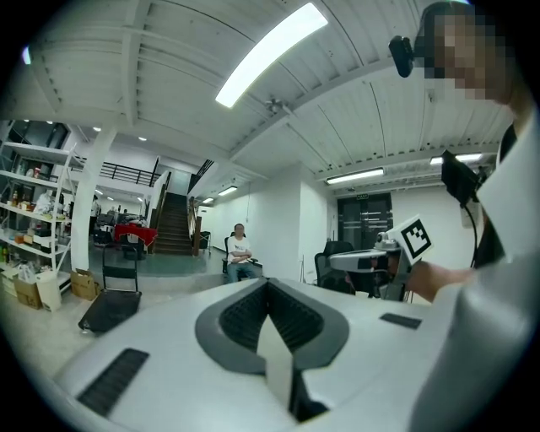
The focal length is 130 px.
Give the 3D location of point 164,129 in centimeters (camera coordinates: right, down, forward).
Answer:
(-184.4, -154.0, 160.9)

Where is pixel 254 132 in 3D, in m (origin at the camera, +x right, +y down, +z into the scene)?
(-0.242, -1.375, 1.868)

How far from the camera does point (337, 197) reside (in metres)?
4.170

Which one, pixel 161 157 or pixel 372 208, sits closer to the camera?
pixel 372 208

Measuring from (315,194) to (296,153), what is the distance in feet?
3.726

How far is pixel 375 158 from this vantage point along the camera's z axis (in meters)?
2.091

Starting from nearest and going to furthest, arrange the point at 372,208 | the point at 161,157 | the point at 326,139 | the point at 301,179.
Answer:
the point at 326,139 < the point at 301,179 < the point at 372,208 < the point at 161,157

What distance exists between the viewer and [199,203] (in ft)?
19.062

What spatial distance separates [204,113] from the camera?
58.67 inches

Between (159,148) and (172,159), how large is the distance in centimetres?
152.2

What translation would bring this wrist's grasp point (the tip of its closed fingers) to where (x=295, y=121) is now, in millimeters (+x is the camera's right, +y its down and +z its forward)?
(392, -1485, 1518)

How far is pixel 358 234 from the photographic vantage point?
3.770 m

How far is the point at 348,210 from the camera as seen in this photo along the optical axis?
13.471 feet

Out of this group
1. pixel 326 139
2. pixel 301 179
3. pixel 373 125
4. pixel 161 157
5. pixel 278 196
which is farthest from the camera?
pixel 161 157

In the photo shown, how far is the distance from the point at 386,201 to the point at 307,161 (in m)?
3.044

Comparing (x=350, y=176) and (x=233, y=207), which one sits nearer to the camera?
(x=350, y=176)

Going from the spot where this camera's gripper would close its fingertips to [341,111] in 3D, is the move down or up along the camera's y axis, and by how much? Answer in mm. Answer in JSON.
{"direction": "up", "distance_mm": 1490}

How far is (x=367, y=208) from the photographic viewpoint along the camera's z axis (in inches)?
144.05

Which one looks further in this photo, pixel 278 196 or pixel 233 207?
pixel 233 207

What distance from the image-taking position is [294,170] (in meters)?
2.809

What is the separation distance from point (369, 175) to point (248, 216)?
10.688ft

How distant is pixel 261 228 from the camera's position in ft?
10.913

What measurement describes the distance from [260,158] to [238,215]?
2233mm

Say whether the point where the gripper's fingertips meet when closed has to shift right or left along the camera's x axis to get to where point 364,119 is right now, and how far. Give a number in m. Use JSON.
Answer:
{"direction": "right", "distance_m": 1.387}

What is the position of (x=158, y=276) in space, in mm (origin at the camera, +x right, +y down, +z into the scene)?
(-1880, 1023, 1629)

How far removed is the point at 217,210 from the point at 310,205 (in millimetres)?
4522

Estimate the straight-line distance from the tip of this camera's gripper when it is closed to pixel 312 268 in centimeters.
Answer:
310.4
